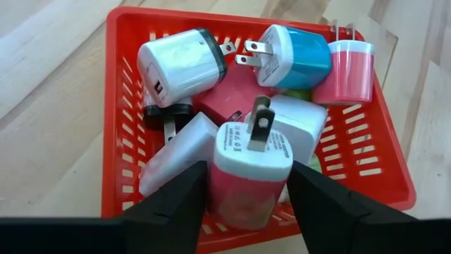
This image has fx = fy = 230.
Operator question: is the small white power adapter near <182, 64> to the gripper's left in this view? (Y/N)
Y

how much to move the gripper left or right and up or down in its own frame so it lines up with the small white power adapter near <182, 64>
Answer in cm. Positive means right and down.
-3.0, -4.8

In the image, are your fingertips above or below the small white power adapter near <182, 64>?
below

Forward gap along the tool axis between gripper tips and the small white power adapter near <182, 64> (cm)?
0.6

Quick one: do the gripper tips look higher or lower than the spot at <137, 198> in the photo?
higher

